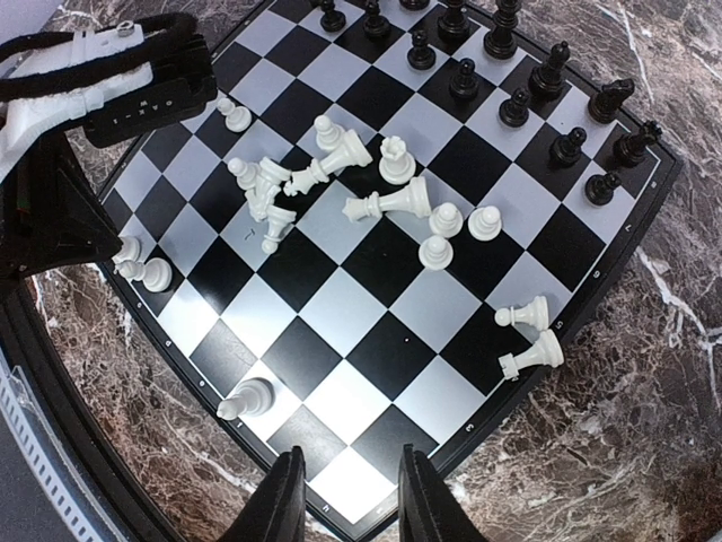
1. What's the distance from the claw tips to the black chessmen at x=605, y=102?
19.9 cm.
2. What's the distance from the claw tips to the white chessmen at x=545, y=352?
10.4 cm.
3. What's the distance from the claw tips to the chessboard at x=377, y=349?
8.9 cm.
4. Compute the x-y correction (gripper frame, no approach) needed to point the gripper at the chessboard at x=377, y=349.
1.2 cm right / 2.3 cm down.
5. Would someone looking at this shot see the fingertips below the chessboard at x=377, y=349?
Yes.
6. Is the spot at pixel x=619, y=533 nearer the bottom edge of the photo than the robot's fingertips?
Yes.
